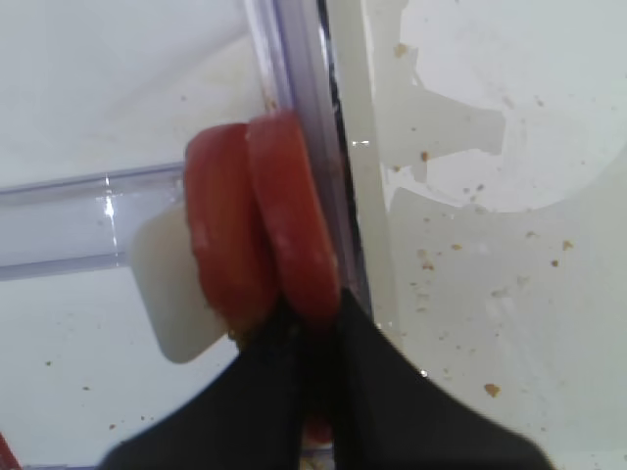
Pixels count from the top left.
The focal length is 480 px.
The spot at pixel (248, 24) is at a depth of 14.0 cm.
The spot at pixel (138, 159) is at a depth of 16.0 cm.
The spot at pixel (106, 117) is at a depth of 15.5 cm.
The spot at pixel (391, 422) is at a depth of 6.3 cm.
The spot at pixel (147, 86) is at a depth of 15.0 cm.
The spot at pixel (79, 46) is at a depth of 14.6 cm.
